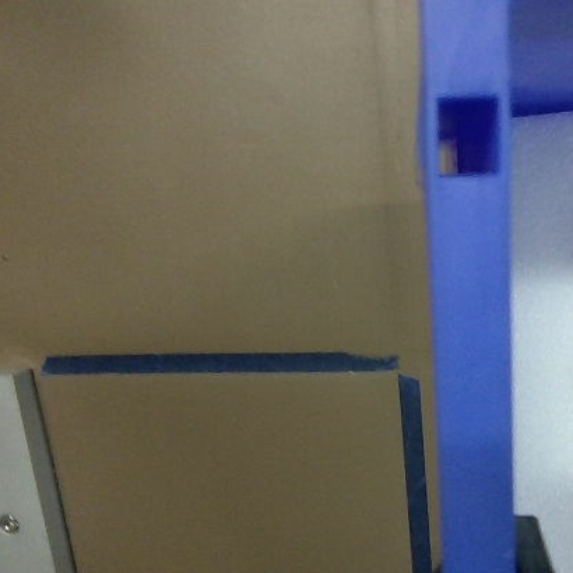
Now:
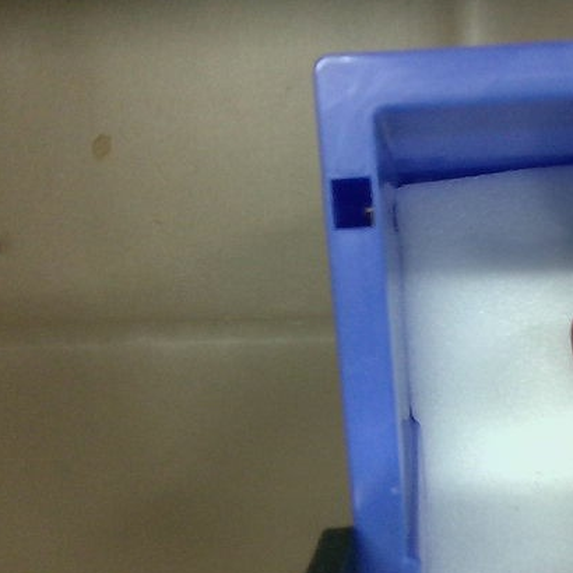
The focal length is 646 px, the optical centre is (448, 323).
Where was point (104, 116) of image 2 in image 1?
out of view
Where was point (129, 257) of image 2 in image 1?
out of view
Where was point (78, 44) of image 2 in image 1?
out of view
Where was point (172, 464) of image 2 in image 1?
out of view
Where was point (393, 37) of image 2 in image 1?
out of view
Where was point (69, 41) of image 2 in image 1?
out of view
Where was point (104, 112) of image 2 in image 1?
out of view
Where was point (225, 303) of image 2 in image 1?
out of view
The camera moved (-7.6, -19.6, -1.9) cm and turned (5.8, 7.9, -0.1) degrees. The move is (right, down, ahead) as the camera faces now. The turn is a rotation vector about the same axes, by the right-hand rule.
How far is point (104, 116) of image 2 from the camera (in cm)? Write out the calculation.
In image 1: out of view, so can't triangulate
Depth ≈ 26.2 cm
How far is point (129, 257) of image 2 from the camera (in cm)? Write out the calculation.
In image 1: out of view, so can't triangulate
Depth ≈ 27.0 cm
